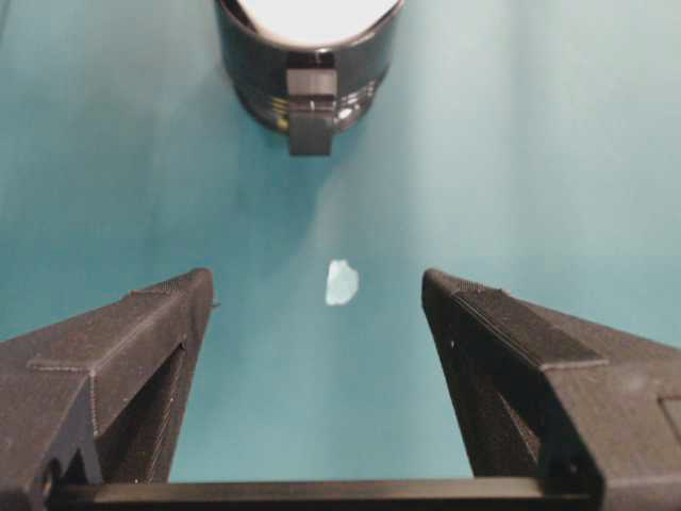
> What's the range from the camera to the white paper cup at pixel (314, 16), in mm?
around 217 mm
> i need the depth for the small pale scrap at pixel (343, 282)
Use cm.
around 26.5 cm
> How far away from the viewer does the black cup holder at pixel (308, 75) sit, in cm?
around 21.8 cm
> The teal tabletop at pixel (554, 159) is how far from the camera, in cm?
around 28.7 cm
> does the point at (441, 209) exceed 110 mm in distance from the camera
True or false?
true
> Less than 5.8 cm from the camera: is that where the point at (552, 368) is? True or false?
false
